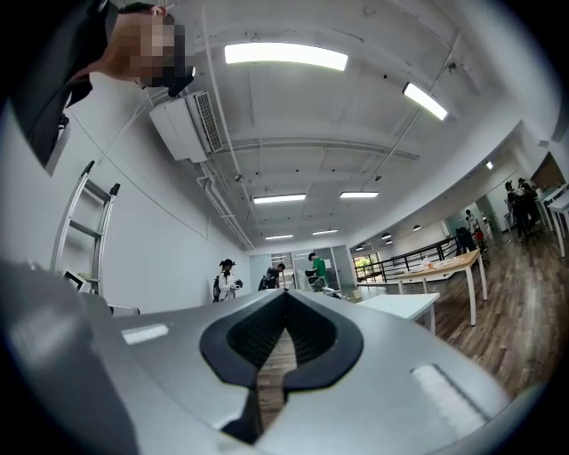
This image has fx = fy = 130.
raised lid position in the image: can't see any raised lid
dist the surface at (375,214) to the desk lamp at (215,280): desk lamp not found
the surface at (339,115)-the white table at (402,304) closer to camera: the white table at (402,304)
